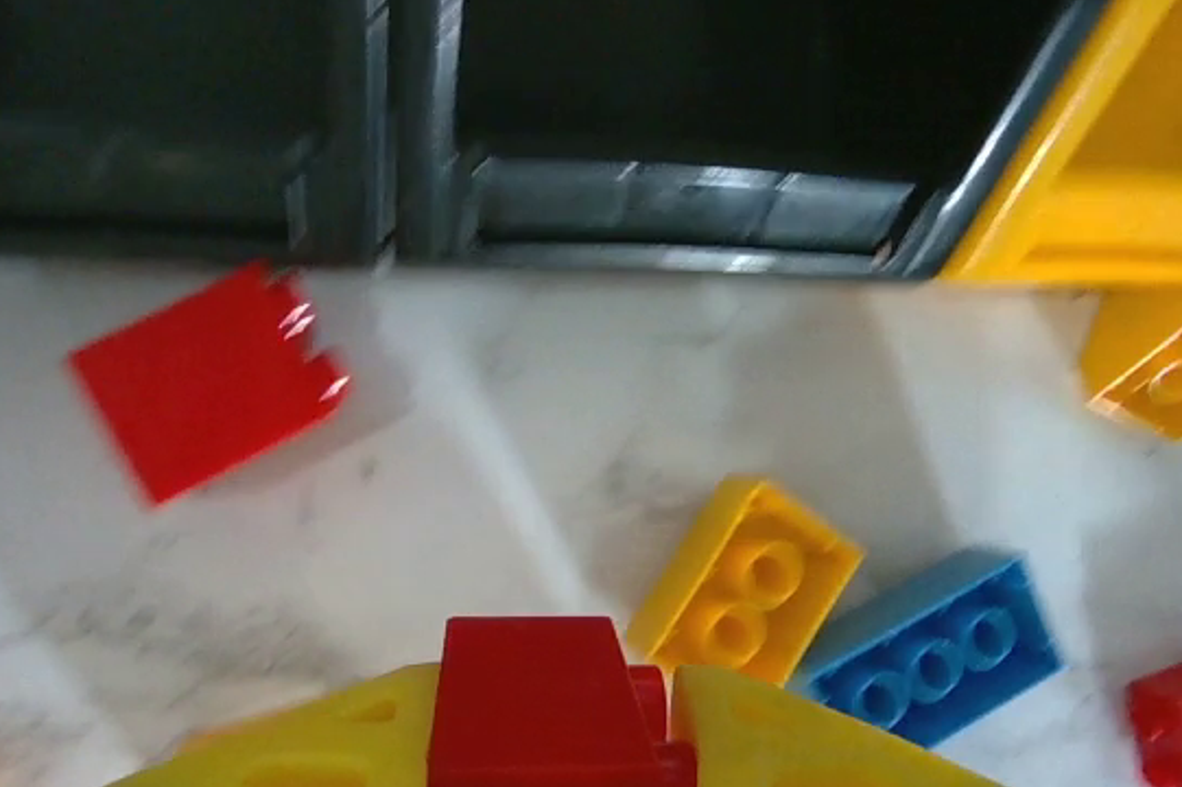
(1) From the camera's view, to catch the loose red lego at pixel (210, 381) before it topples sideways into the yellow lego at pixel (752, 578), put the support on its left or right side? Format: JSON
Solution: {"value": "right"}
(2) If the image were rotated 180 degrees in its own plane, which side of the blue lego at pixel (936, 663) would the yellow lego at pixel (752, 578) be on, right or left? Format: JSON
Solution: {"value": "right"}
(3) If a plate must go to the left of both the loose red lego at pixel (210, 381) and the blue lego at pixel (936, 663) in the image, which one must it go beside, the loose red lego at pixel (210, 381) or the blue lego at pixel (936, 663)? Format: JSON
Solution: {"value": "the loose red lego"}
